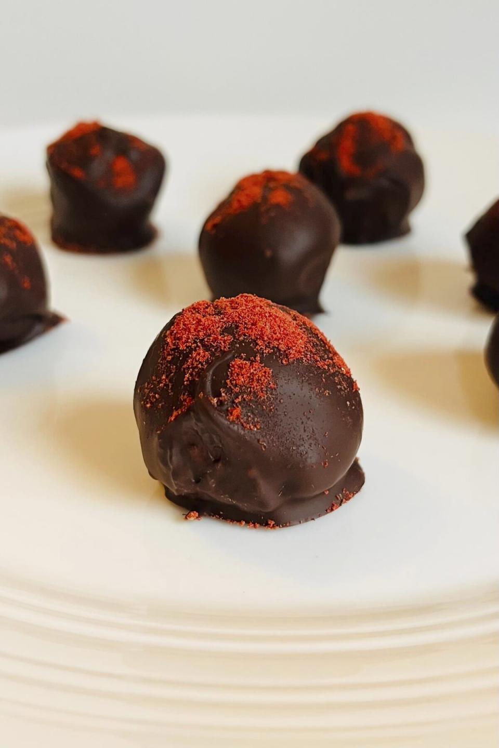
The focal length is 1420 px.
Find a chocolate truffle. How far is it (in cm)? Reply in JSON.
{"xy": [248, 415], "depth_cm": 17.9}
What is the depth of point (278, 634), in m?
0.171
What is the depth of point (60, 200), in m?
0.265
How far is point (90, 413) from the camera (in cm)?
21.0
